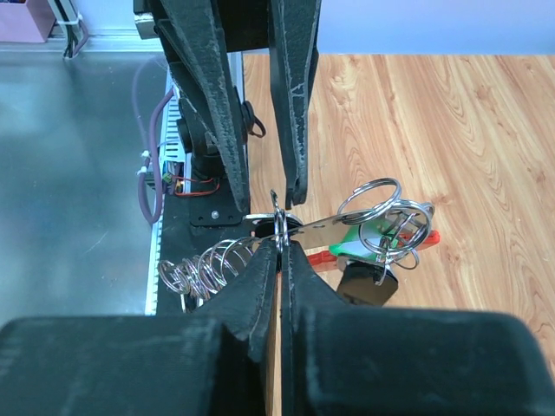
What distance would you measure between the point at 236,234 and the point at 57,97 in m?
0.383

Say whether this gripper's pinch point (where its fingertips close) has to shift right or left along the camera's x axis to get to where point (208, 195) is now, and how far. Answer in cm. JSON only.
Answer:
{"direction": "left", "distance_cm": 9.1}

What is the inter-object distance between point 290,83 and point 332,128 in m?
0.505

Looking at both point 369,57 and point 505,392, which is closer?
point 505,392

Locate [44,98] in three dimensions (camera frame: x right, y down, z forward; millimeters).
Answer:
(-377, -178, 597)

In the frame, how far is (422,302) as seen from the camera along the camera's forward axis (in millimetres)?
475

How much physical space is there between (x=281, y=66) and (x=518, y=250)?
0.537m

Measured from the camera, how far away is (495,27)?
719 mm

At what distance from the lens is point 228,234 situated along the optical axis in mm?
499

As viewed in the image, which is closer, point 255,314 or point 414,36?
point 255,314

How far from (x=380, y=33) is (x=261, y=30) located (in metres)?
0.644

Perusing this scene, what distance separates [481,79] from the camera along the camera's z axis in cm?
68.5

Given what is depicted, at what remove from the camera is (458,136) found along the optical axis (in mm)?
614

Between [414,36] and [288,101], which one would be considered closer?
[288,101]

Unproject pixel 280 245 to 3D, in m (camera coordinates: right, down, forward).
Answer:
(0.001, 0.014, 0.137)

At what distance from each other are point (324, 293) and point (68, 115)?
62.1cm

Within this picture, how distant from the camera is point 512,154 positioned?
0.603m

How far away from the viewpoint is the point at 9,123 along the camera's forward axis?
568 millimetres

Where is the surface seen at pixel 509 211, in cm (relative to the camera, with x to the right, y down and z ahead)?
(34.6, 0.6, 54.9)

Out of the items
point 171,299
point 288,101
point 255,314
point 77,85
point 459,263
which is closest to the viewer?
point 255,314

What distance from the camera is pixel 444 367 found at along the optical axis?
0.031 metres

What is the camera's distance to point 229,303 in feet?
0.277

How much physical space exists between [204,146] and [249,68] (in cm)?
29.9

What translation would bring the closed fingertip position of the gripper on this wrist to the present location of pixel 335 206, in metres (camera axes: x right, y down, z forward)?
(0.088, -0.019, 0.386)

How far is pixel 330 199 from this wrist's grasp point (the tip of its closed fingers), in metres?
0.400

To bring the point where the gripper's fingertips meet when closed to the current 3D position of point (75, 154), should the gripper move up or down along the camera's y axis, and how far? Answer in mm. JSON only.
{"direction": "up", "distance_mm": 96}

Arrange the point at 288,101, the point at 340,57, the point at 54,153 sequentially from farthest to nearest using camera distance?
the point at 340,57
the point at 54,153
the point at 288,101
